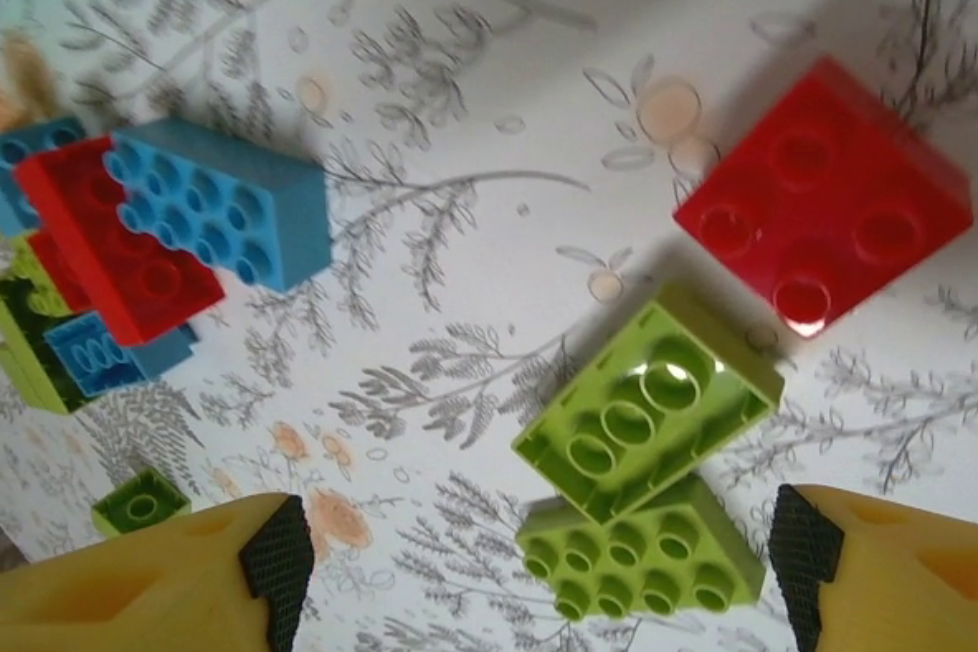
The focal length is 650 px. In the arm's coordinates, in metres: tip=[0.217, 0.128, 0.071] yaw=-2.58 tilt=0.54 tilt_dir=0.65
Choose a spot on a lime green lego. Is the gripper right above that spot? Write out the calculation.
Lime green lego: at (678, 385)
Going straight down, the gripper lands at: (665, 341)
Error right in the image ~ 0.004 m
Error up in the image ~ -0.011 m
Image right, in the arm's axes = (cos(yaw), sin(yaw)) = (cos(-2.58), sin(-2.58)) = (-0.846, -0.533)
Image up, in the arm's axes = (-sin(yaw), cos(yaw)) = (0.533, -0.846)
Move = error right * image right + error up * image up = 0.004 * (-0.846, -0.533) + (-0.011) * (0.533, -0.846) = (-0.009, 0.007) m
Target = tip + move = (0.217, 0.128) + (-0.009, 0.007) = (0.208, 0.135) m
Distance to move = sqrt((-0.009)**2 + 0.007**2) = 0.011 m
Lined up (within 0.02 m)? 0.011 < 0.02, so yes
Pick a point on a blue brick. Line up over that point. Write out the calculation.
Blue brick: at (225, 200)
Going straight down, the gripper lands at: (665, 341)
Error right in the image ~ -0.116 m
Error up in the image ~ 0.014 m
Image right, in the arm's axes = (cos(yaw), sin(yaw)) = (cos(-2.58), sin(-2.58)) = (-0.846, -0.533)
Image up, in the arm's axes = (-sin(yaw), cos(yaw)) = (0.533, -0.846)
Move = error right * image right + error up * image up = -0.116 * (-0.846, -0.533) + 0.014 * (0.533, -0.846) = (0.106, 0.050) m
Target = tip + move = (0.217, 0.128) + (0.106, 0.050) = (0.323, 0.178) m
Distance to move = sqrt(0.106**2 + 0.050**2) = 0.117 m
Lined up before moving (within 0.02 m)? 0.117 >= 0.02, so no
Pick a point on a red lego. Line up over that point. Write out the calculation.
Red lego: at (831, 200)
Going straight down, the gripper lands at: (665, 341)
Error right in the image ~ 0.026 m
Error up in the image ~ 0.040 m
Image right, in the arm's axes = (cos(yaw), sin(yaw)) = (cos(-2.58), sin(-2.58)) = (-0.846, -0.533)
Image up, in the arm's axes = (-sin(yaw), cos(yaw)) = (0.533, -0.846)
Move = error right * image right + error up * image up = 0.026 * (-0.846, -0.533) + 0.040 * (0.533, -0.846) = (-0.001, -0.048) m
Target = tip + move = (0.217, 0.128) + (-0.001, -0.048) = (0.216, 0.080) m
Distance to move = sqrt((-0.001)**2 + (-0.048)**2) = 0.048 m
Lined up before moving (within 0.02 m)? 0.048 >= 0.02, so no
